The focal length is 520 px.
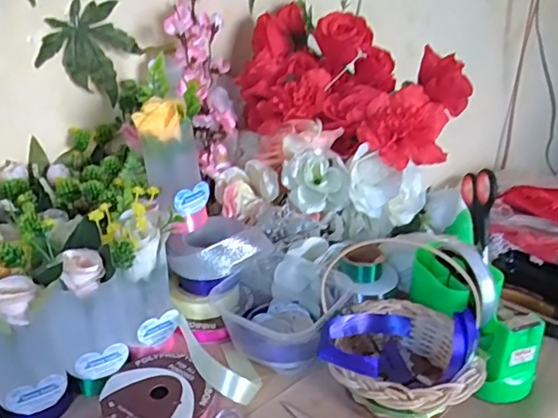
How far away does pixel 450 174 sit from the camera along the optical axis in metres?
1.271

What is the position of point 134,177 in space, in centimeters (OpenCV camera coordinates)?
(-15.0, -3.3, 54.9)

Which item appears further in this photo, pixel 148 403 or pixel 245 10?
pixel 245 10

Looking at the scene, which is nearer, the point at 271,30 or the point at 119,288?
the point at 119,288

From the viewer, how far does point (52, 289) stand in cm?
42.6

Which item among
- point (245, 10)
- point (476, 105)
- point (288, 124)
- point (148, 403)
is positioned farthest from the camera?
point (476, 105)

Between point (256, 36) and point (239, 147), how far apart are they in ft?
0.467

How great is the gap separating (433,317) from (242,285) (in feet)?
0.699

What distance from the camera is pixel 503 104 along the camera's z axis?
1.296 meters

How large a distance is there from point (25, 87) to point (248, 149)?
0.822 feet

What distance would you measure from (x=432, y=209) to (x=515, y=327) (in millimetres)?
264

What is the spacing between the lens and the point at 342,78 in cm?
64.5

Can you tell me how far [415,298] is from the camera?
1.734 feet

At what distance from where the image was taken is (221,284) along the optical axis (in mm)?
516

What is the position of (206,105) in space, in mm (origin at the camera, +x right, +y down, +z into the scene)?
(-86, -123, 630)

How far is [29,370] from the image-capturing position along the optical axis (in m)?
0.448

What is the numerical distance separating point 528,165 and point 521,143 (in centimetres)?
6.5

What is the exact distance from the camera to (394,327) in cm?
43.6

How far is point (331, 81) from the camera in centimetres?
61.0

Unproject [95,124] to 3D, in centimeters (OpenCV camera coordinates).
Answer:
(-20.9, -9.7, 60.5)

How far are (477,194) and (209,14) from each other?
1.218ft

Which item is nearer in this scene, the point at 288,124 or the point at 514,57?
the point at 288,124

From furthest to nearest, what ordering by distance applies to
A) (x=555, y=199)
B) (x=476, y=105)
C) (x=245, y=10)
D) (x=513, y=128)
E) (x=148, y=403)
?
1. (x=513, y=128)
2. (x=476, y=105)
3. (x=555, y=199)
4. (x=245, y=10)
5. (x=148, y=403)
